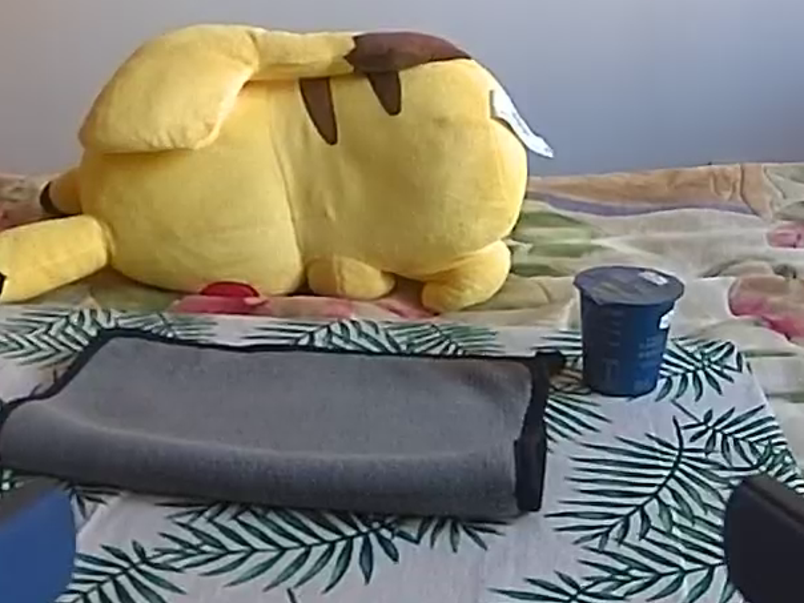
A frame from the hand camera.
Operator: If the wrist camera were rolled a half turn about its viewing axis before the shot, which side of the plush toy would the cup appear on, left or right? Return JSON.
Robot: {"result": "left"}
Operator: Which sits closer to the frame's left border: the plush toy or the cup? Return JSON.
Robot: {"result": "the plush toy"}
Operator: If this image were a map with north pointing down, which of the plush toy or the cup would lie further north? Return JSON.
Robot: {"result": "the cup"}
